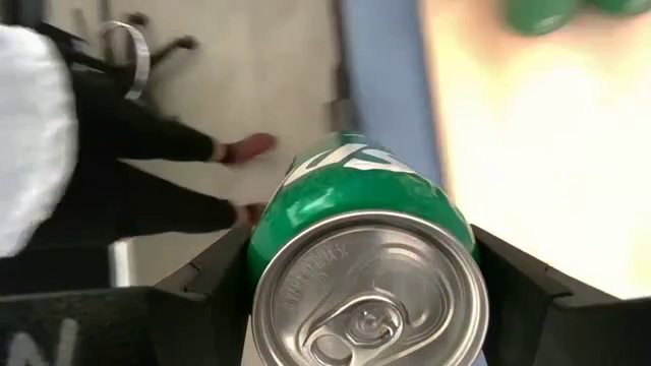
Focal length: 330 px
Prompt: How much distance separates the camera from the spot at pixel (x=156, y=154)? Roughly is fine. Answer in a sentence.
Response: The distance between the lens and the spot at pixel (x=156, y=154) is 104 cm.

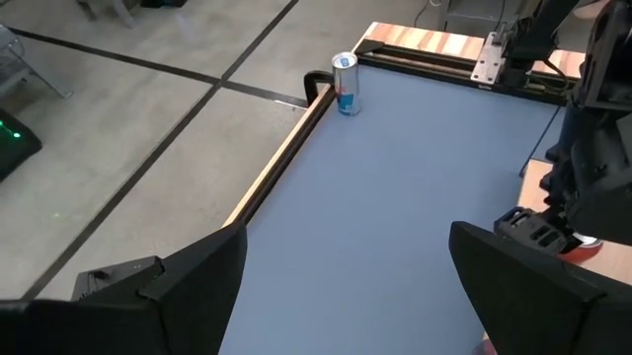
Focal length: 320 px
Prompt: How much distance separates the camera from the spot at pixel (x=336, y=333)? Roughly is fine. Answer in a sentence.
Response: The distance between the lens and the spot at pixel (x=336, y=333) is 49 cm.

